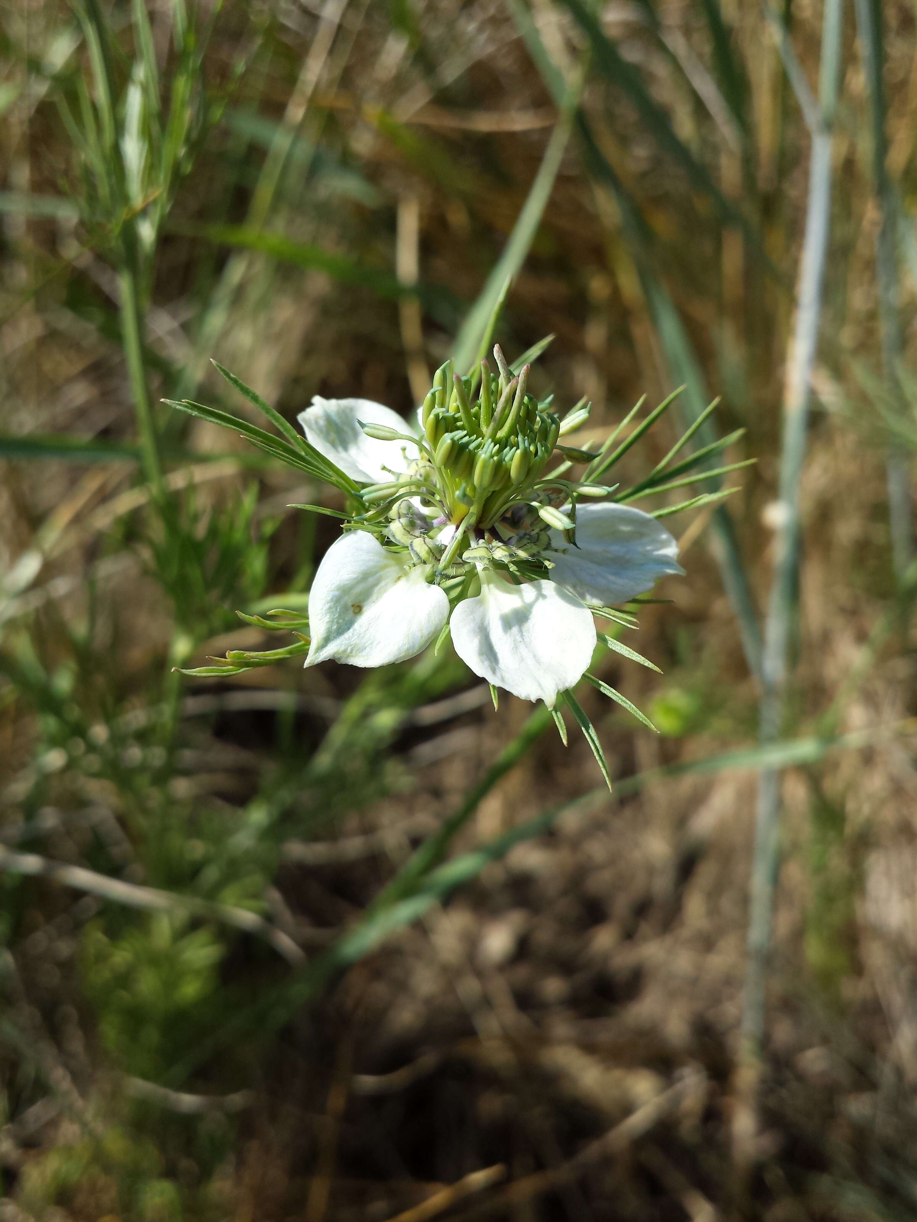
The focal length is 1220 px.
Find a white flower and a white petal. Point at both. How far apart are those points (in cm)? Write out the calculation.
White flower: at (509, 596), depth ≈ 12.5 cm
White petal: at (524, 637), depth ≈ 12.2 cm
Gap in the image plane ≈ 0.4 cm
Depth gap = 12.5 - 12.2 = 0.3 cm
Total distance = sqrt(gap in the image plane^2 + depth gap^2) = sqrt(0.4^2 + 0.3^2) = 0.5 cm
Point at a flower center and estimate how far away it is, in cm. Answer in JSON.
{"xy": [485, 441], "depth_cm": 12.1}
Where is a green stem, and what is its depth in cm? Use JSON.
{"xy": [138, 378], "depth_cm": 15.1}
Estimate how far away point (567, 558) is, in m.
0.130
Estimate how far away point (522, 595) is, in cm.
12.5
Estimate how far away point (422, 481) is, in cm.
12.7
